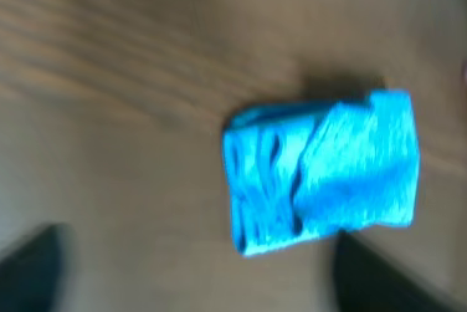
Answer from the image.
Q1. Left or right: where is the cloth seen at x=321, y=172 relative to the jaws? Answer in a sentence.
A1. I'm going with right.

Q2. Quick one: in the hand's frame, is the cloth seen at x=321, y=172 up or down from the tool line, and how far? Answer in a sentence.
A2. It's 0.102 meters down.

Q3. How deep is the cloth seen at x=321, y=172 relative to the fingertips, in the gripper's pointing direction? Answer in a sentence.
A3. It's 0.168 meters.

